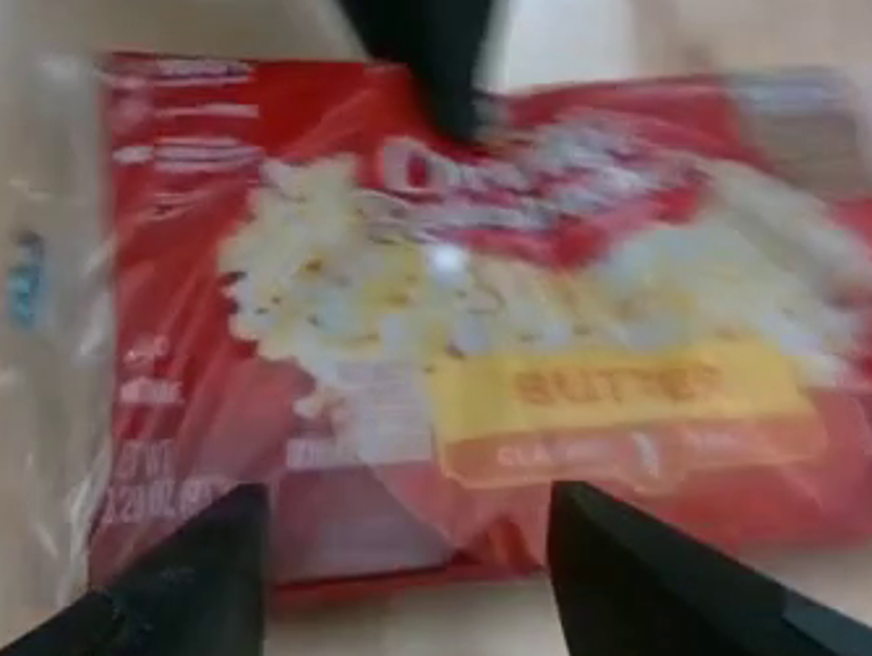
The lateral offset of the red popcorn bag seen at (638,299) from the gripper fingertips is 0.039 meters to the right.
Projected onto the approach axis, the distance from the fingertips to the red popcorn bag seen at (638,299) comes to 0.034 meters.
